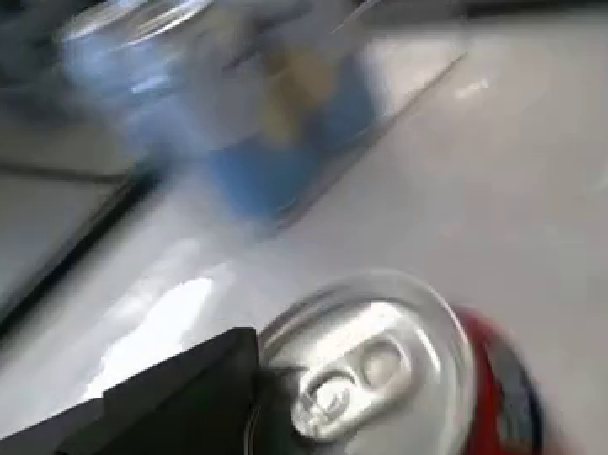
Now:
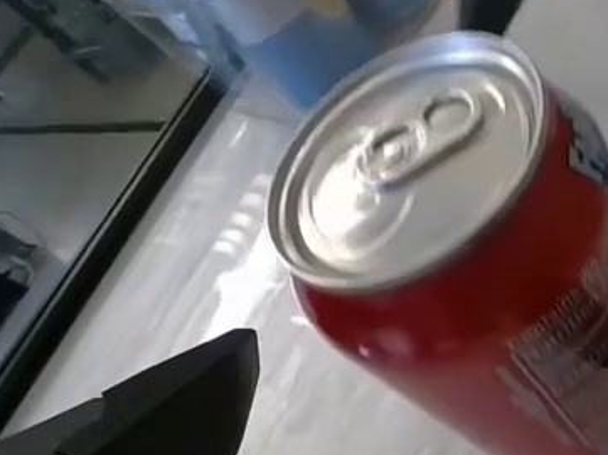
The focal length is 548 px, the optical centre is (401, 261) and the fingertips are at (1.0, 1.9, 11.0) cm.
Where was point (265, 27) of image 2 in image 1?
[217, 140]
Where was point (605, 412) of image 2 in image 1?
out of view
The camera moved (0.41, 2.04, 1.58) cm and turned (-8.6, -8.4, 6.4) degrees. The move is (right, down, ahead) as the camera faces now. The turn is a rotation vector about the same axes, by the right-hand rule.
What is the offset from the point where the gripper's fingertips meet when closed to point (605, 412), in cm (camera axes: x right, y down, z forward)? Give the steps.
Same point in image 1: out of view, so can't triangulate
Depth ≈ 11.8 cm
Right of the camera = (x - centre x) × depth / focal length = (605 - 401) × 11.8 / 548 = 4.4 cm
Down from the camera = (y - centre y) × depth / focal length = (412 - 261) × 11.8 / 548 = 3.3 cm
Offset = (right, down, depth) - fingertips = (4.4, 3.3, 11.8) - (1.0, 1.9, 11.0) = (3.4, 1.4, 0.8) cm
Between the fingers? maybe
